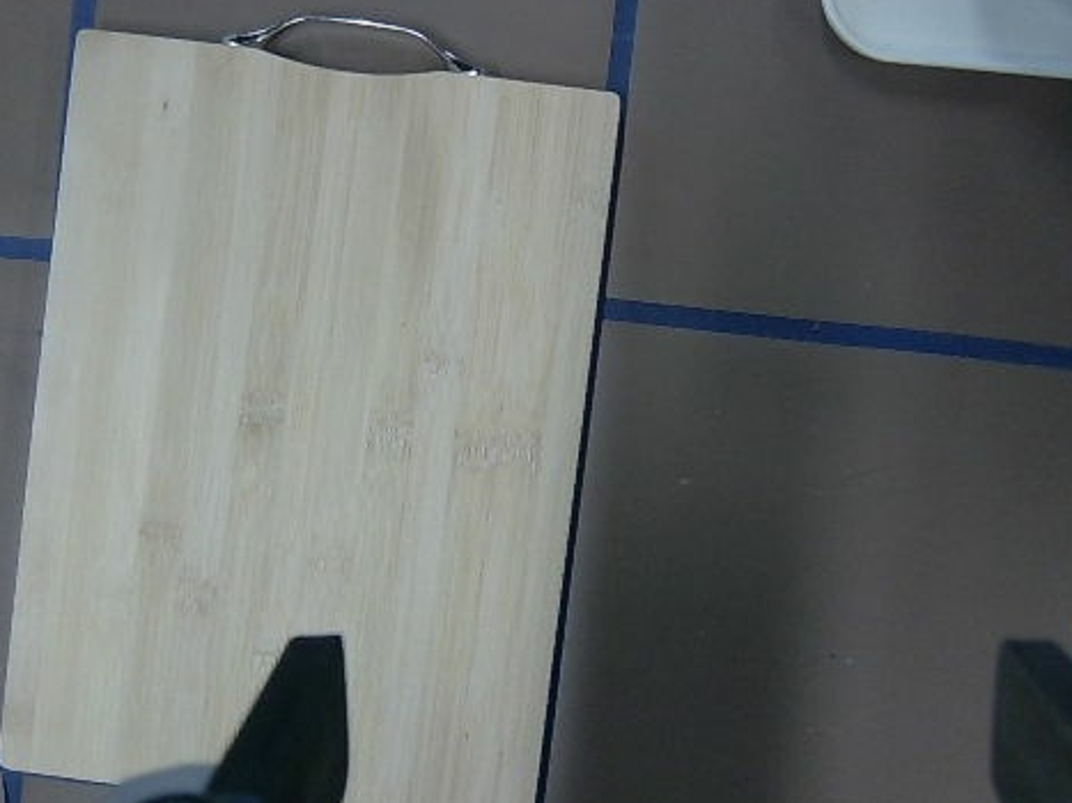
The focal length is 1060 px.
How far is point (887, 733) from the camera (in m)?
0.480
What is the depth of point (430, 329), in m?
0.469
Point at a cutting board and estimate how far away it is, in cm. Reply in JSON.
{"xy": [324, 290], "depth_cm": 47.0}
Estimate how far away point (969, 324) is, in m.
0.476
